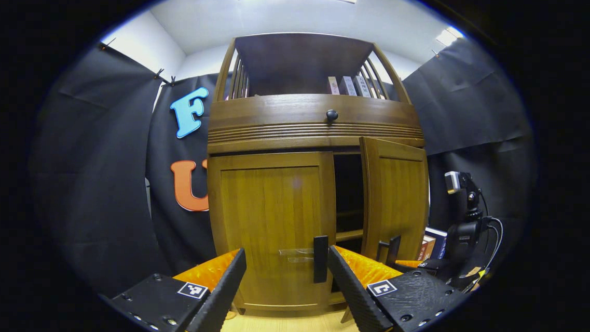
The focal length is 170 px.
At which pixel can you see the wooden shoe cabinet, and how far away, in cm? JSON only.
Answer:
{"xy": [312, 122], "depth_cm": 32.9}

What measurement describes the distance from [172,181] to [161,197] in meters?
0.121

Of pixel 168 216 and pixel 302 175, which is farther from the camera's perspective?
pixel 168 216

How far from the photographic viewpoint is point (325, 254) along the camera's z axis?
27.8 centimetres

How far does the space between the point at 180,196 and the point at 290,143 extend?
69.8cm

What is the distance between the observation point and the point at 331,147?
0.327 m

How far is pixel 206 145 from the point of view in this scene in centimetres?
74.4

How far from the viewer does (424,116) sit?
0.944 m

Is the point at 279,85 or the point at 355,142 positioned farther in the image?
the point at 279,85

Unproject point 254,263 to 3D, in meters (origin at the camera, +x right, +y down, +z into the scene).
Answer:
(-0.086, 0.234, 0.287)

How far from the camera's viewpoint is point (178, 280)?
0.189 feet

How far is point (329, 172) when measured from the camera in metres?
0.320

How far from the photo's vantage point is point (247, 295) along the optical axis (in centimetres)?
27.5

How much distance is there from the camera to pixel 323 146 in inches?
12.69

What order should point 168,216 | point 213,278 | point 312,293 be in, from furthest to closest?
point 168,216 > point 312,293 > point 213,278

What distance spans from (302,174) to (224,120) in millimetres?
208

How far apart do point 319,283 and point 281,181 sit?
29.2 cm

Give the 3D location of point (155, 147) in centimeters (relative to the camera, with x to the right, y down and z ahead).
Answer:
(-73.8, -12.8, 64.7)
